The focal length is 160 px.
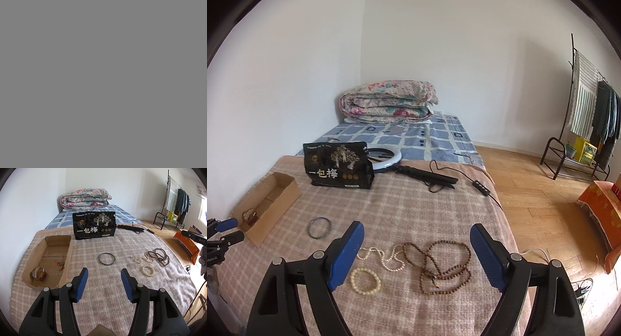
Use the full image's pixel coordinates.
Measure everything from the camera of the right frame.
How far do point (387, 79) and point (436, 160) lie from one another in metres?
1.193

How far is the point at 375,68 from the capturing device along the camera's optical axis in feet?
4.203

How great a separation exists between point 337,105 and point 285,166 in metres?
0.740

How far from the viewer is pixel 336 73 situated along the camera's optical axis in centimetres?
93.1

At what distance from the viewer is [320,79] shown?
2.553ft

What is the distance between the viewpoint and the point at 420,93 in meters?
0.977

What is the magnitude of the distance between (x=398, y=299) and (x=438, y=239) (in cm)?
16.3

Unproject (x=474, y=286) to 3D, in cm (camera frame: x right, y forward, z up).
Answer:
(11.5, 24.4, -20.9)

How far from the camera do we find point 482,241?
0.089m

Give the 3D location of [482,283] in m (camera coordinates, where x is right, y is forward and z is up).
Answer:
(0.134, 0.248, -0.208)

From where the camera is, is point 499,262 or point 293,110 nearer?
point 499,262

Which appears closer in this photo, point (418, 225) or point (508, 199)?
point (418, 225)

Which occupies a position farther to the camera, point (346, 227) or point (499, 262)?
point (346, 227)

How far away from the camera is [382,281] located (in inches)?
9.98

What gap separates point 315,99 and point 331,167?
2.358ft

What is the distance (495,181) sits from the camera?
1.128m

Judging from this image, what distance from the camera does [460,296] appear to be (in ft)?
0.751
